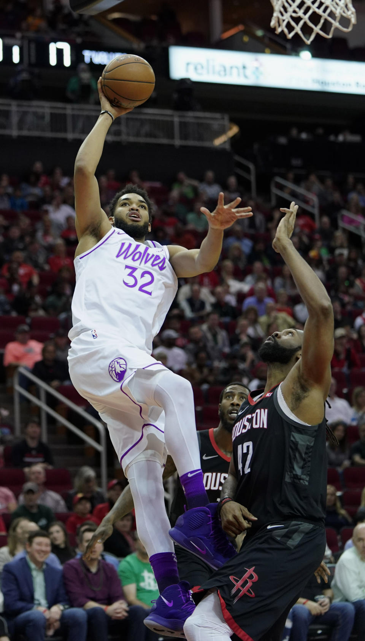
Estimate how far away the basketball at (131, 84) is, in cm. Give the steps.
Opposite edges: (101, 81), (155, 81)
True span ~ 29.6 cm
Apparent span = 155 - 101 = 54 px
Focal length ~ 920 px
Depth = focal length * true span / apparent span = 920 * 29.6 / 54 = 504.3 cm
